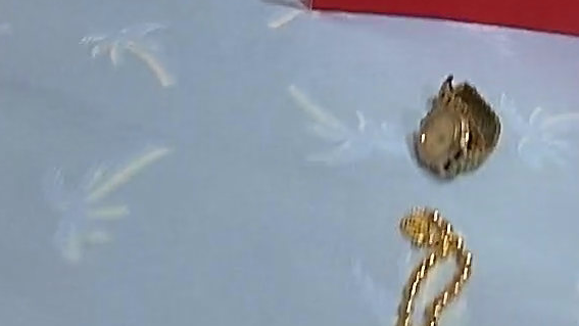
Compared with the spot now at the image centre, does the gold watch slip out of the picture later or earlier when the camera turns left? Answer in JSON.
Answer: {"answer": "earlier"}
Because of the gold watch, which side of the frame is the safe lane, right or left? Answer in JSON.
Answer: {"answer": "left"}
